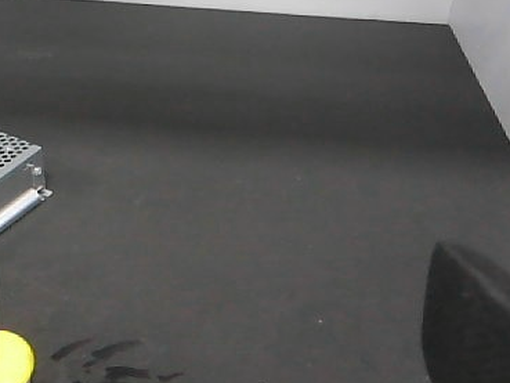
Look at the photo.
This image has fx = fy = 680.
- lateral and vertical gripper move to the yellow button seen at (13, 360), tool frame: 8.2 centimeters left, then 13.1 centimeters down
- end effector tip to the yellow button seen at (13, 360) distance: 20.9 centimeters
